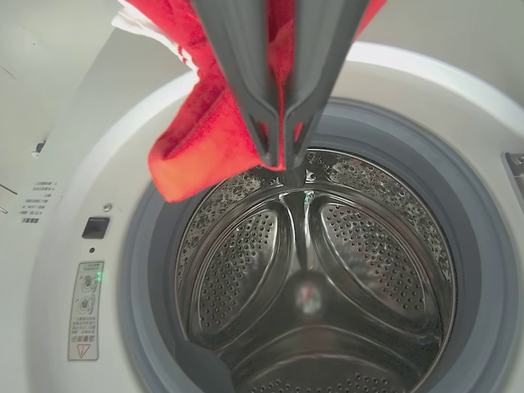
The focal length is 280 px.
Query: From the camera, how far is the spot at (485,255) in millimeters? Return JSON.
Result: {"estimate_mm": 206}
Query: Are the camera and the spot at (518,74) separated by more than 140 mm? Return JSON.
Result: {"estimate": true}
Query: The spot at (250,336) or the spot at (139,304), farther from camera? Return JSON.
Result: {"estimate": "spot at (250,336)"}
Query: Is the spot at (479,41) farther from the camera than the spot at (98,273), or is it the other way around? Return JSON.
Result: {"estimate": "spot at (479,41)"}
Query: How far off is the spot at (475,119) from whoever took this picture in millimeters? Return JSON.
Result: {"estimate_mm": 264}
